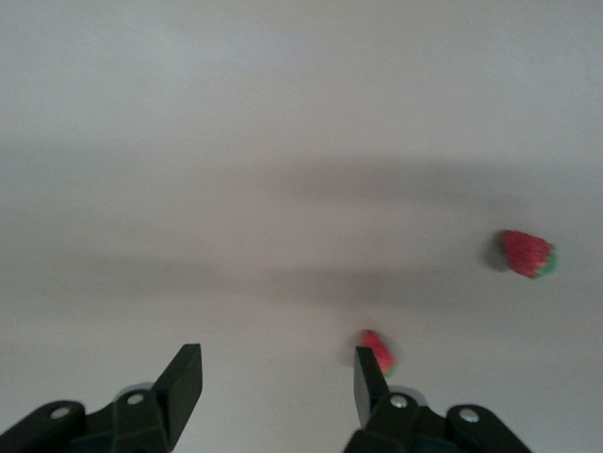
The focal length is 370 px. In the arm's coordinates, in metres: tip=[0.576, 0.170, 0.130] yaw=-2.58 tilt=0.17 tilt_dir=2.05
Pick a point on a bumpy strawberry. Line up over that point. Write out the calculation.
Bumpy strawberry: at (530, 255)
Where the gripper would land: (290, 254)
Offset right in the picture ≈ 0.179 m
Offset up in the picture ≈ 0.006 m
Picture right, in the arm's axes = (cos(yaw), sin(yaw)) = (cos(-2.58), sin(-2.58)) = (-0.846, -0.533)
Picture up, in the arm's axes = (-sin(yaw), cos(yaw)) = (0.533, -0.846)
Move = offset right * picture right + offset up * picture up = 0.179 * (-0.846, -0.533) + 0.006 * (0.533, -0.846) = (-0.148, -0.100) m
Goal = tip + move = (0.576, 0.170) + (-0.148, -0.100) = (0.428, 0.070) m
Distance to move = sqrt((-0.148)^2 + (-0.100)^2) = 0.179 m
Lined up before moving (within 0.02 m)? 0.179 >= 0.02, so no
